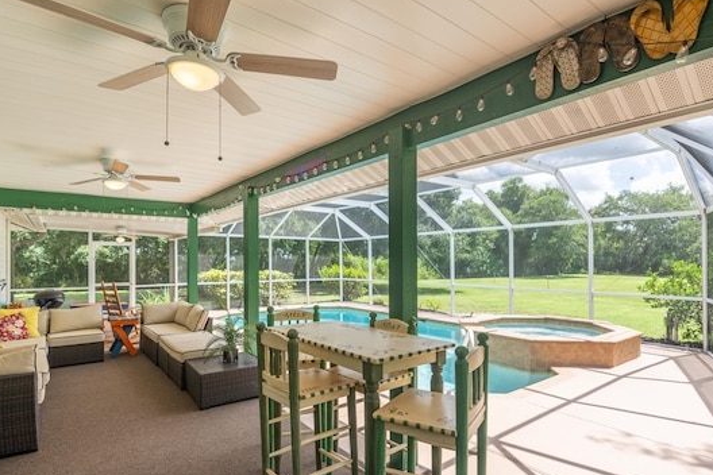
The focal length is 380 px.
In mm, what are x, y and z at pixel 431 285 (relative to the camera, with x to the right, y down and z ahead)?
(2232, 1442, 11143)

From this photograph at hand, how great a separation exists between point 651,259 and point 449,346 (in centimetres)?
812

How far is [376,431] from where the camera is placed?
1917 millimetres

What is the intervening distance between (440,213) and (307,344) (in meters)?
8.80

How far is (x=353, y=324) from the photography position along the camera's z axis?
3.07 metres

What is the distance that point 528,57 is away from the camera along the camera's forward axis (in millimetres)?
2469

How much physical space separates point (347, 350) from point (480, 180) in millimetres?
6065

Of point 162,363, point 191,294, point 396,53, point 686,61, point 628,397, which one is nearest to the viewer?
point 686,61

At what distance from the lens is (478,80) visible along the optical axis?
2765 millimetres

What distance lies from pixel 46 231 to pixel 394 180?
1035 cm

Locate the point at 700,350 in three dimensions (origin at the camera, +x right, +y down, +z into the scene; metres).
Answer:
(5.83, 1.92, 6.33)

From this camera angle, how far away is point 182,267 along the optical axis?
1096cm

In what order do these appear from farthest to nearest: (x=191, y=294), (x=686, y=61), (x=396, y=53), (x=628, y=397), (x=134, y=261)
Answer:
(x=134, y=261) → (x=191, y=294) → (x=628, y=397) → (x=396, y=53) → (x=686, y=61)

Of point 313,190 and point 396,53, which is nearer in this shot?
point 396,53

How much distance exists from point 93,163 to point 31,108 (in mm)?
2009

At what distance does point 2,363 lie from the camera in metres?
3.11

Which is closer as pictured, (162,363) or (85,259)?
(162,363)

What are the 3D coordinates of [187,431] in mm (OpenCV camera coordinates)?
(-1608, 1844, 3493)

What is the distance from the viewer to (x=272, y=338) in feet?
7.43

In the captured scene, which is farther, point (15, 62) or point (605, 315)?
point (605, 315)

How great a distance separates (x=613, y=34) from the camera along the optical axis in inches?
81.1

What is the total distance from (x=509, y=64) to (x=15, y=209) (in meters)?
8.23

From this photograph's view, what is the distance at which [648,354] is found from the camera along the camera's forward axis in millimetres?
6277
